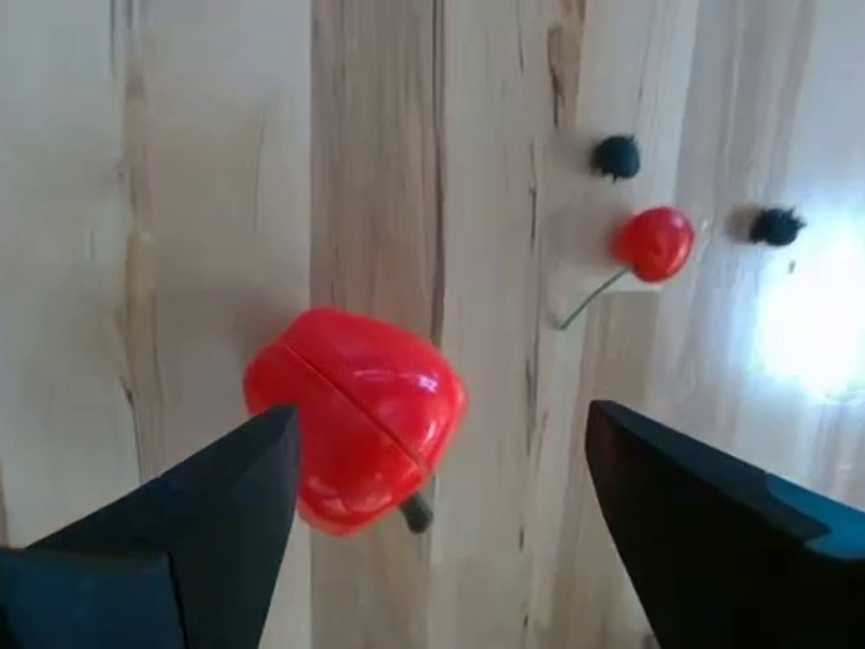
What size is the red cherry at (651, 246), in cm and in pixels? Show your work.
Real size ~ 2.5 cm
Endpoints: (631, 270), (682, 211)
Size in pixels = sqrt((682 - 631)**2 + (270 - 211)**2) = 78 px
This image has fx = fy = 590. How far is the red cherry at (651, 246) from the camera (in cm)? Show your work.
Distance from the camera = focal length * real size / size in pixels = 590 * 2.5 / 78 = 18.9 cm
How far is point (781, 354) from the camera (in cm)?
24.6
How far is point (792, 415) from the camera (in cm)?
25.7
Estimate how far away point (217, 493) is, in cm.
6.9
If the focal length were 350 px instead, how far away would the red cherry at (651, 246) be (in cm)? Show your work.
Distance from the camera = focal length * real size / size in pixels = 350 * 2.5 / 78 = 11.2 cm
